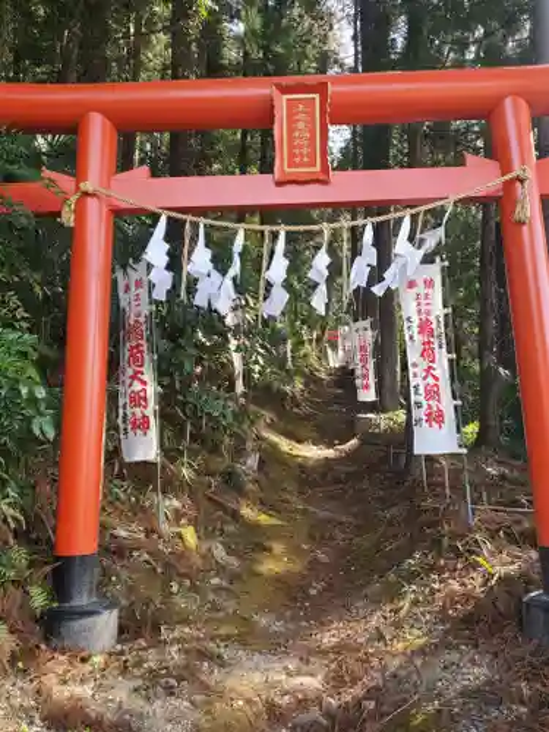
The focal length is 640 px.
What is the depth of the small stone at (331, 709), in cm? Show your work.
Endpoints: (329, 697), (329, 721)
Actual span: about 15.0 cm
Span in the image = 721 - 697 = 24 px
Depth = focal length * actual span / span in the image = 640 * 15.0 / 24 = 400.0 cm
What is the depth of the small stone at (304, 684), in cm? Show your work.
Endpoints: (284, 687), (323, 687)
Actual span: about 25.4 cm
Span in the image = 323 - 284 = 39 px
Depth = focal length * actual span / span in the image = 640 * 25.4 / 39 = 416.8 cm
